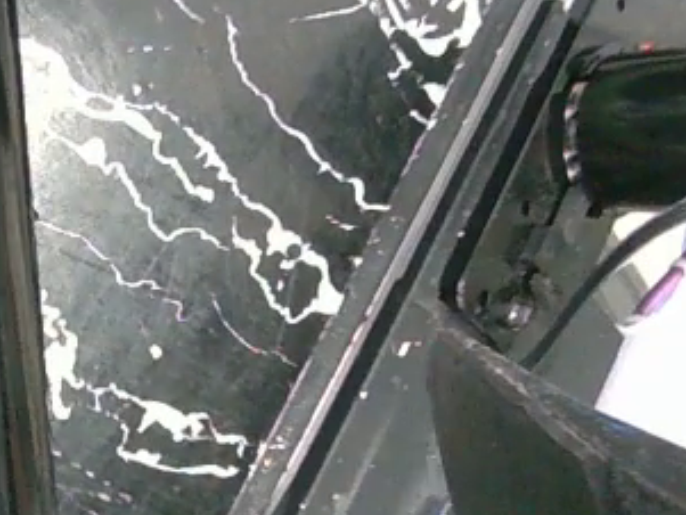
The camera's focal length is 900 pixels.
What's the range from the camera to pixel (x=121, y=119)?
Approximately 23.7 cm.
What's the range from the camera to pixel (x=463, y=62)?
Approximately 33.1 cm.
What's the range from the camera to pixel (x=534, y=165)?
Approximately 35.4 cm.
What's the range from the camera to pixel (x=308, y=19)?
Approximately 27.9 cm.
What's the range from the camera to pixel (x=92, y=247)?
Approximately 23.5 cm.
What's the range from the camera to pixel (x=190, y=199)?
Approximately 25.5 cm.
